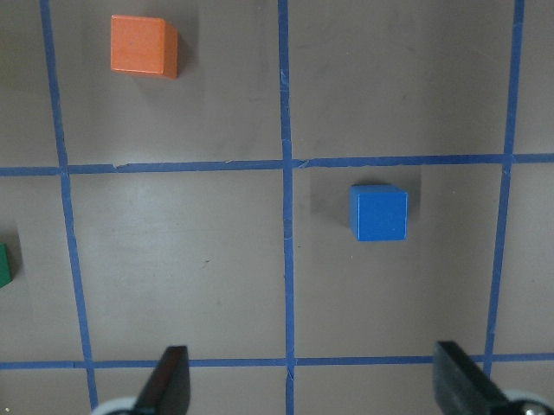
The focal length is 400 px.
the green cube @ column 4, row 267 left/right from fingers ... left 327 millimetres
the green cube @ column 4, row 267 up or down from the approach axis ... down
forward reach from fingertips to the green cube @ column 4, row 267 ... 295 millimetres
